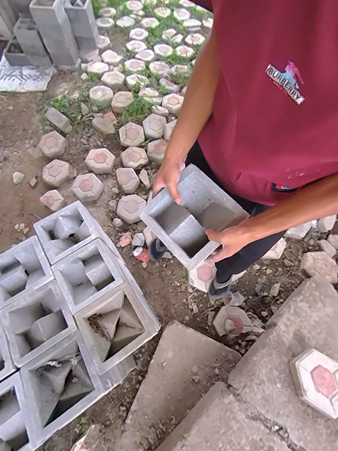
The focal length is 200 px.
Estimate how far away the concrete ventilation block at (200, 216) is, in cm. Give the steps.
Edges: (162, 244), (219, 187)
Actual size ≈ 21.8 cm
Size in pixels = √((219 − 162)² + (244 − 187)²) = 81 px
Distance from the camera = focal length × actual size / size in pixels = 200 × 21.8 / 81 = 53.8 cm
